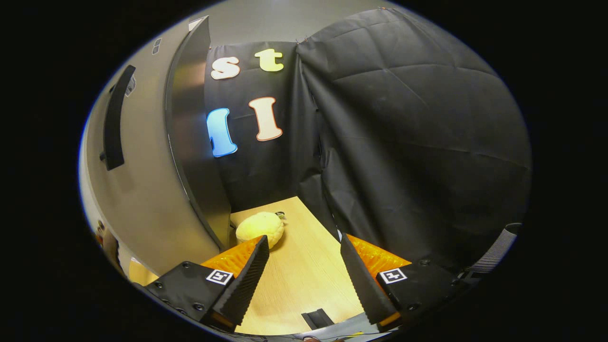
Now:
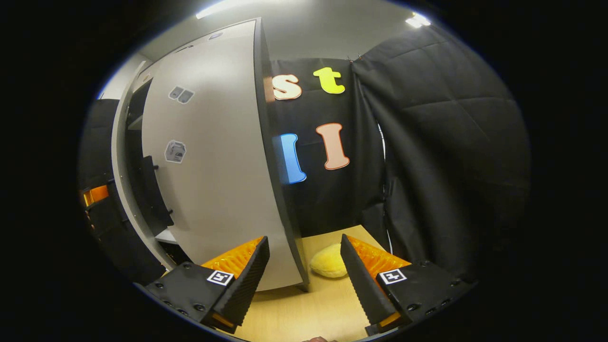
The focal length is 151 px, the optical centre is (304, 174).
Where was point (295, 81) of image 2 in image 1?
[235, 62]
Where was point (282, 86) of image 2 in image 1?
[222, 67]
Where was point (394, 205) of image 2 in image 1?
[331, 176]
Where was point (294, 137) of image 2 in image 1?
[226, 111]
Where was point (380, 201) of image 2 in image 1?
[317, 172]
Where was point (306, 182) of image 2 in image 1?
[237, 153]
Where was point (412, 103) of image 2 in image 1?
[344, 74]
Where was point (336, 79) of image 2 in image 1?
[277, 58]
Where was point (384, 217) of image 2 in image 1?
[322, 189]
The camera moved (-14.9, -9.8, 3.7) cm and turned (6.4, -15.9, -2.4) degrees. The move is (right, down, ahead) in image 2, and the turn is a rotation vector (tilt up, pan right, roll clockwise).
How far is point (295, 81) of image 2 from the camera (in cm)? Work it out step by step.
In image 1: (235, 62)
Lens distortion: too large to triangulate
Depth ≈ 77.7 cm
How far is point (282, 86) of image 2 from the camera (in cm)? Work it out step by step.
In image 1: (222, 67)
Lens distortion: too large to triangulate
Depth ≈ 75.2 cm
